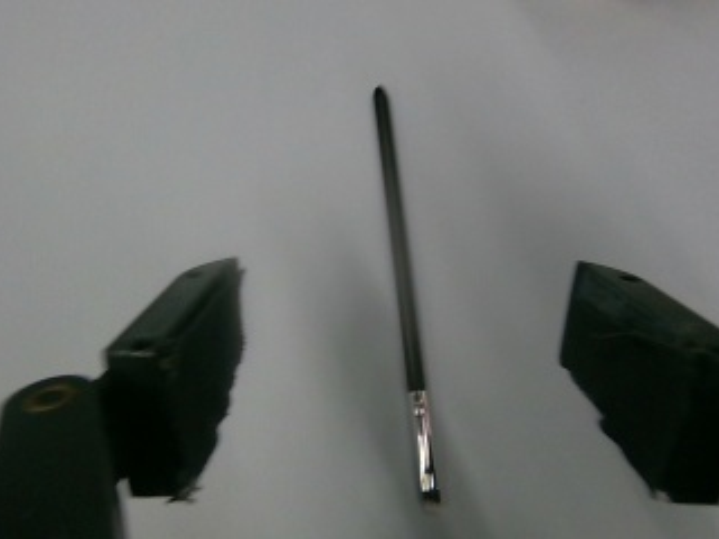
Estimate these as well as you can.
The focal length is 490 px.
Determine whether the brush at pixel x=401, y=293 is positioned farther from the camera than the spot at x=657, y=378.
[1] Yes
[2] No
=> [1] Yes
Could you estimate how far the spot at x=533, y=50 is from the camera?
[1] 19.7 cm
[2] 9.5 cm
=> [1] 19.7 cm
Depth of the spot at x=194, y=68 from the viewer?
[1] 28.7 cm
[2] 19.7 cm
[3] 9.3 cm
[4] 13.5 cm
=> [2] 19.7 cm
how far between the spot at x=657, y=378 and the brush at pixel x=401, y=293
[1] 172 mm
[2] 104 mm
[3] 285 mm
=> [2] 104 mm
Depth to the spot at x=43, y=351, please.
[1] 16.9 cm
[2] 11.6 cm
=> [1] 16.9 cm
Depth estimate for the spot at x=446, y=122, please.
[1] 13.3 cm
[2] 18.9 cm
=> [2] 18.9 cm
